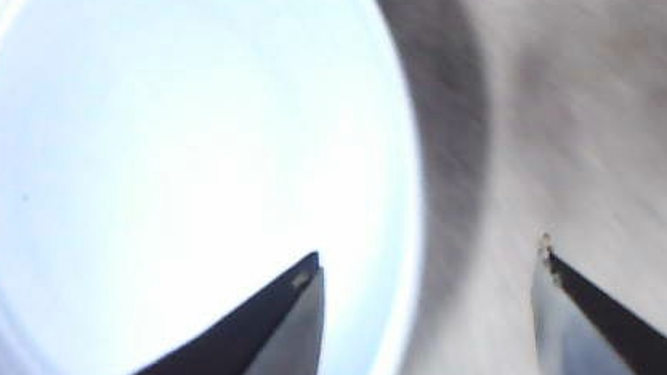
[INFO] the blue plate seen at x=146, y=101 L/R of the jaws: left
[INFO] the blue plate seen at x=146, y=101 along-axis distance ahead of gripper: 103 millimeters
